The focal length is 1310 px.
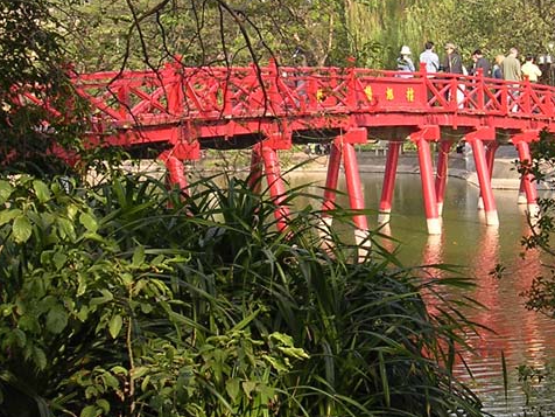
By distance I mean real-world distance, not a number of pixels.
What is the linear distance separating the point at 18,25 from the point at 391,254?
2176 mm

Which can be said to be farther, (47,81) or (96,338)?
(47,81)

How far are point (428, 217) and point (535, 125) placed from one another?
321cm

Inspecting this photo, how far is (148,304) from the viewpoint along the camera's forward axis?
4847 millimetres

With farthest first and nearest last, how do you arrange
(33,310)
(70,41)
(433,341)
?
(70,41) > (433,341) > (33,310)

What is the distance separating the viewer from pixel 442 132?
22809 millimetres

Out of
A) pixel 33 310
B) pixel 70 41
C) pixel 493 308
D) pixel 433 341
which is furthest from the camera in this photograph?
pixel 493 308

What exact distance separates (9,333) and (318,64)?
389 centimetres

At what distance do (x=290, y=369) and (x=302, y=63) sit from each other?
11.6 feet

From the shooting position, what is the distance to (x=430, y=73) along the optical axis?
21860 mm

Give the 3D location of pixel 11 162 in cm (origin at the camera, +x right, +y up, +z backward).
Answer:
(-131, 23, -652)

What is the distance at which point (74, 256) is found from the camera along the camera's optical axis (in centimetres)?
461

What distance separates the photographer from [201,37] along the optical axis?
7417mm

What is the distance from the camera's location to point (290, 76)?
42.6 feet

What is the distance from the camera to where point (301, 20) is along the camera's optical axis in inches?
253

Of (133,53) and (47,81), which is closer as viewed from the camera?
(47,81)

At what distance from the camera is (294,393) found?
207 inches

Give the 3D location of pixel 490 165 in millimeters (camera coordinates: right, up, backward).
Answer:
(4051, 817, -24824)

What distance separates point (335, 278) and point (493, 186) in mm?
24475

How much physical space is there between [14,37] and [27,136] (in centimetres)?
50

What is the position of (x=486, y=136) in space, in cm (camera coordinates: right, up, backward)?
(365, 126, -2271)

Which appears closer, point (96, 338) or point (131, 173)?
point (96, 338)

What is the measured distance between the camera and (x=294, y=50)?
6.83m
